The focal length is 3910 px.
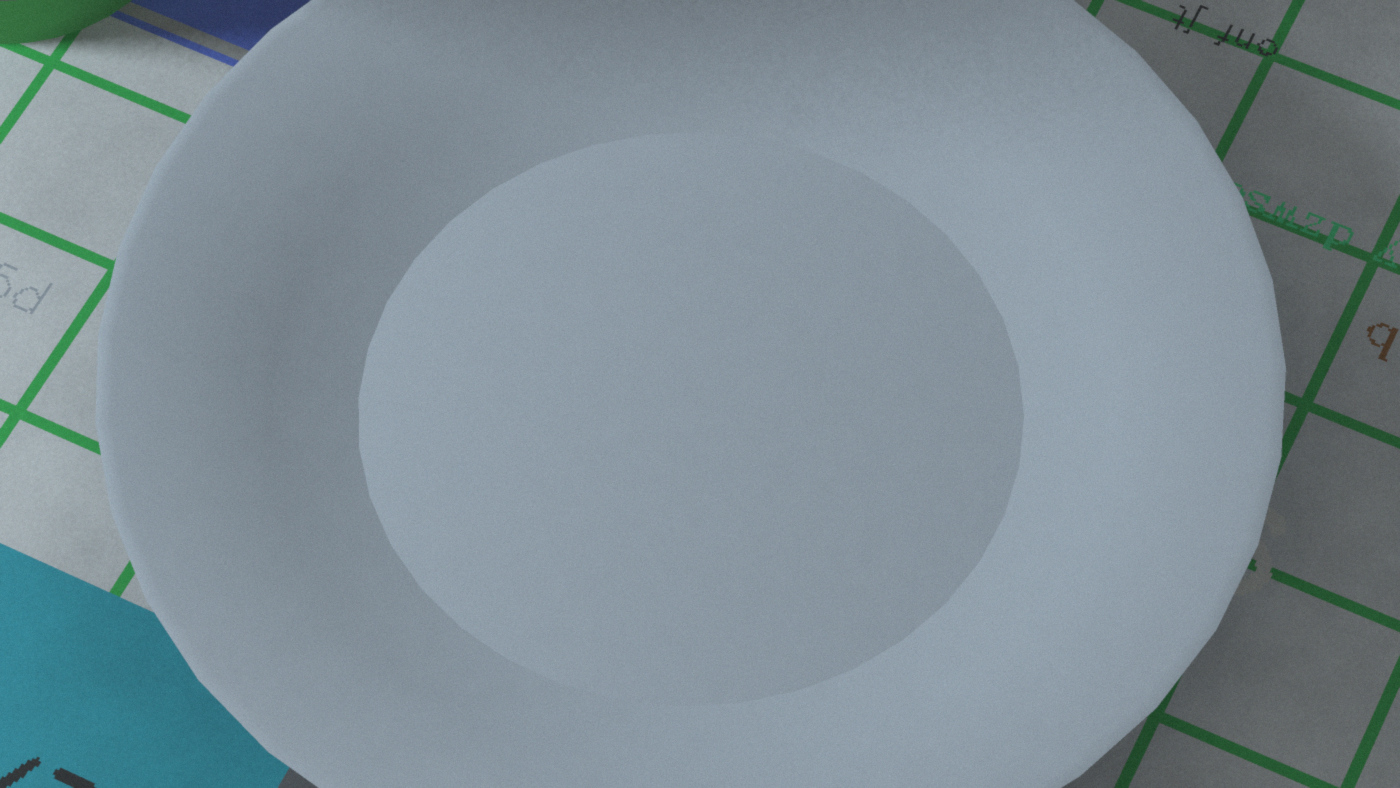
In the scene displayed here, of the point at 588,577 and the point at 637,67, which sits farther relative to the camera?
the point at 637,67

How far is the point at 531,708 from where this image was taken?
72.8cm

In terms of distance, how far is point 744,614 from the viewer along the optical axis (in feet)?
2.43

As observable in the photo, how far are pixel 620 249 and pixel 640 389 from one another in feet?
0.11

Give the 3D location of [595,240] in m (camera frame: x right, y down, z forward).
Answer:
(-0.021, -0.031, 0.785)

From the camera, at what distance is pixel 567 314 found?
0.78 m

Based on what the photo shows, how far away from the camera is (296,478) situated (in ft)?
2.47

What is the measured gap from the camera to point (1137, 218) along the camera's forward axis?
0.77m

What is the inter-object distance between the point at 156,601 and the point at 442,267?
10.1 cm

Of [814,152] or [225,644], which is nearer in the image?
[225,644]

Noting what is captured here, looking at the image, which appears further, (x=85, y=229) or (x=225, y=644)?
(x=85, y=229)

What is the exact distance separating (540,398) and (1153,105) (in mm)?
135

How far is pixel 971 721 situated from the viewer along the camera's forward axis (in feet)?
2.36

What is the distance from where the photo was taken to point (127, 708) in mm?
736

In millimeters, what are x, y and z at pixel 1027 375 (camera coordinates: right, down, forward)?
(64, -4, 768)

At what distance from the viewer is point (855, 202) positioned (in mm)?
790

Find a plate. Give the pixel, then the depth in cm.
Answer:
[690, 393], 76.7 cm

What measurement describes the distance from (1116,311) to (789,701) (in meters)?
0.10
